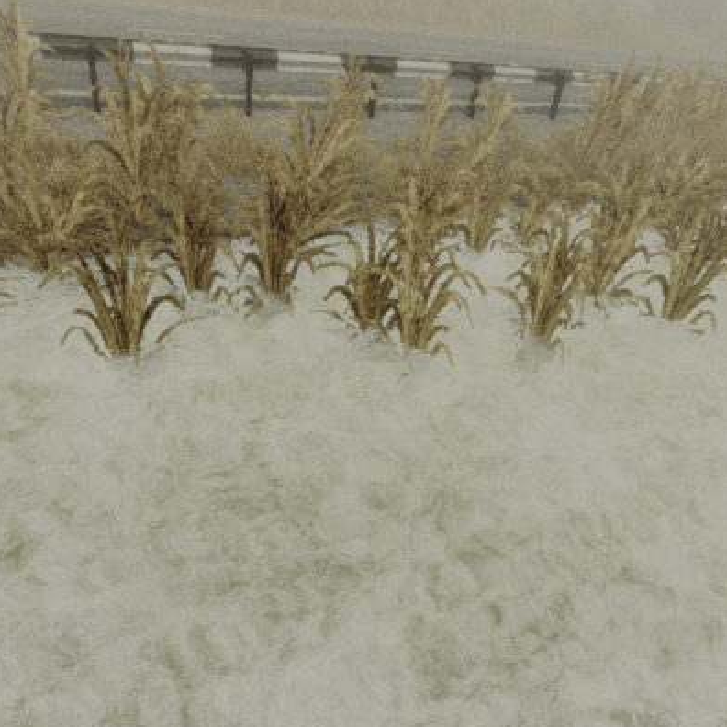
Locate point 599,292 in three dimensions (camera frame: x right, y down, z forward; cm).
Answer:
(249, -76, 589)

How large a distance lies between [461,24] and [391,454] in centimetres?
1966

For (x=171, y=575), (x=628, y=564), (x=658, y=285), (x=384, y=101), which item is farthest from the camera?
(x=384, y=101)

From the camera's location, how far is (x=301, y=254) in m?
6.04

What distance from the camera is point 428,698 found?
358 cm

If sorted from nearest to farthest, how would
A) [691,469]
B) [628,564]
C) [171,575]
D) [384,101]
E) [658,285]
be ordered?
[171,575]
[628,564]
[691,469]
[658,285]
[384,101]

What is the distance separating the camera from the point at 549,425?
17.6 ft

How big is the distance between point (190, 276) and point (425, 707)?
3.69 m

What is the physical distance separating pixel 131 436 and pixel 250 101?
5.62m

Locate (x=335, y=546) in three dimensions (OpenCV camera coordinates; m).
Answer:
(-0.17, 1.21, 4.26)

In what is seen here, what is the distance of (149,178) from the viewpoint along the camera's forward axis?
5531 millimetres

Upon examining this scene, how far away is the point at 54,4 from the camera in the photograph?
11739 millimetres

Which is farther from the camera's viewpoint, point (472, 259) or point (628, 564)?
point (472, 259)

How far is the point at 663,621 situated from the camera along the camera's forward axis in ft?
13.2

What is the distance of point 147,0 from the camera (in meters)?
14.0

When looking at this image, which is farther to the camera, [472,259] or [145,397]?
[472,259]

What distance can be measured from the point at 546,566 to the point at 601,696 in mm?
831

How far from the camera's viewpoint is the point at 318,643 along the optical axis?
3.77 m

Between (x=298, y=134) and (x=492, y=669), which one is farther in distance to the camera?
(x=298, y=134)

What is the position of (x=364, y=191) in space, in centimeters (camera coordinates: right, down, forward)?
(2, -204, 673)

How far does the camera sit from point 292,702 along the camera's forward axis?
11.6 feet

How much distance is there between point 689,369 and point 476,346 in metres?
2.44

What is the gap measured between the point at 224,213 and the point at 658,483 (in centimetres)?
498
